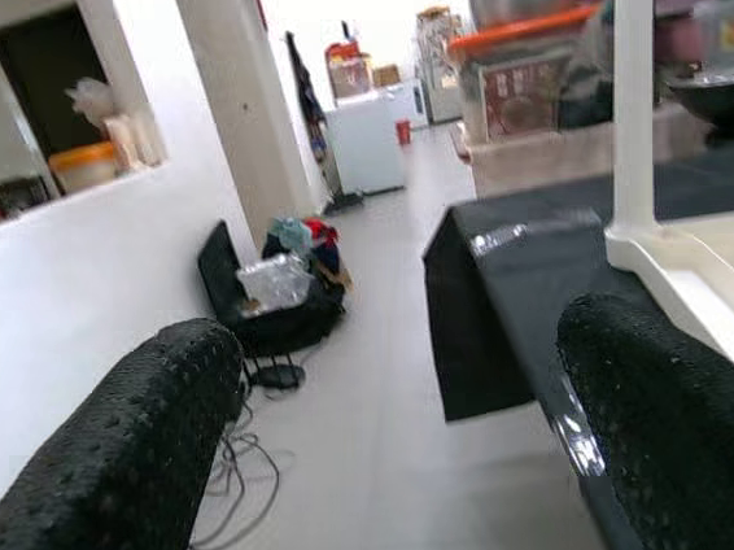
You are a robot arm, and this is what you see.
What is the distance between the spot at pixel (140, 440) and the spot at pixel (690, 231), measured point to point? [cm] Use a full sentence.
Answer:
The actual distance between the spot at pixel (140, 440) and the spot at pixel (690, 231) is close to 57.3 cm.
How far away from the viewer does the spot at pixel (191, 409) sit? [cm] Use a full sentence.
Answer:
In camera coordinates, the spot at pixel (191, 409) has a depth of 8.0 cm.
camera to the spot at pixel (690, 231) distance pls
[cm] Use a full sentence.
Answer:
The distance between the lens and the spot at pixel (690, 231) is 51.8 cm.
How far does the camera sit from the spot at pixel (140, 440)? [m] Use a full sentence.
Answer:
The range from the camera to the spot at pixel (140, 440) is 0.065 m.
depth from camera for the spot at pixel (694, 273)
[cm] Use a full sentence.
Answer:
The spot at pixel (694, 273) is at a depth of 48.8 cm.
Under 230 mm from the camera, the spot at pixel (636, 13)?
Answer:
no
